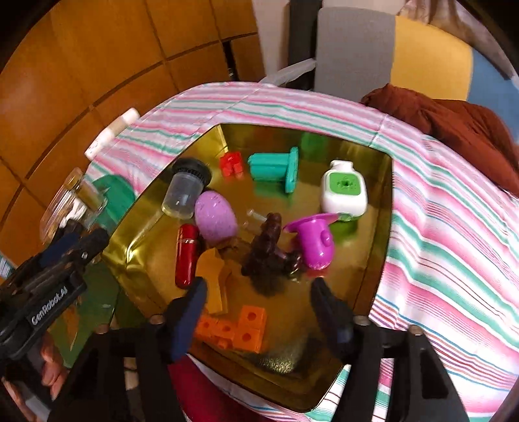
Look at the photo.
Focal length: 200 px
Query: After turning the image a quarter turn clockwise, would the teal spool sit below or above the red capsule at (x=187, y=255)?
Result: Below.
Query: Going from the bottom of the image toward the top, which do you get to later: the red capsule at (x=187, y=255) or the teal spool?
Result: The teal spool.
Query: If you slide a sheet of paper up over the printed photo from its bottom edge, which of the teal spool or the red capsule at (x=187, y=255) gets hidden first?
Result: The red capsule.
